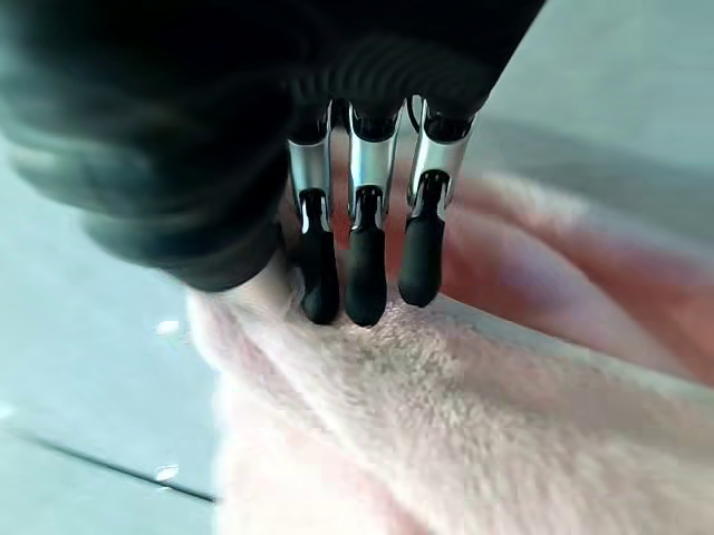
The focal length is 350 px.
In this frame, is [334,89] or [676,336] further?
[676,336]

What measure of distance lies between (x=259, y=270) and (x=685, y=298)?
18.2 centimetres

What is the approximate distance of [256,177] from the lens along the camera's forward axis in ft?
0.237

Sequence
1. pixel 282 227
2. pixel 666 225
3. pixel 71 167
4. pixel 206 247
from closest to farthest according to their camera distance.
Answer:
pixel 71 167 → pixel 206 247 → pixel 282 227 → pixel 666 225

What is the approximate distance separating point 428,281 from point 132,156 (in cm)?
10.6

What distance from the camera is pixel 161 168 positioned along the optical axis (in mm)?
60

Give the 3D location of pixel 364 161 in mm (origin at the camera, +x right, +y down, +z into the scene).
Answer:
(10, -45, 129)

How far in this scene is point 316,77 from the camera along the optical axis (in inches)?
2.60

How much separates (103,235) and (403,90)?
7.0 cm

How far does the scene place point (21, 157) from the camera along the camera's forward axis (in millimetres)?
63

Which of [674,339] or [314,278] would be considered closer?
[314,278]

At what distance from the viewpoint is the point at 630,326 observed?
0.159 meters

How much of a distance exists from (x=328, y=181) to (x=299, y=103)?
0.063m

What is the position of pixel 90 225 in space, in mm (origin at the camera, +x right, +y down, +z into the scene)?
(-57, -13, 83)

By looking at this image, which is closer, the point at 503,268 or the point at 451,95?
the point at 451,95

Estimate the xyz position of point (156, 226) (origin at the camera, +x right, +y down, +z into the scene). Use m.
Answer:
(-0.037, -0.012, 0.074)

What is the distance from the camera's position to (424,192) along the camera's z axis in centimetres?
14.1

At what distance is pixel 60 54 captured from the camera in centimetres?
4.0

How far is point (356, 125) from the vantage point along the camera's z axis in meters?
0.118

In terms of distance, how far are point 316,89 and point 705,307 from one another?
0.191m

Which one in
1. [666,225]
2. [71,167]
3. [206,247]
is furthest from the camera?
[666,225]

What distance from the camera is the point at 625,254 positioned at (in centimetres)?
15.4
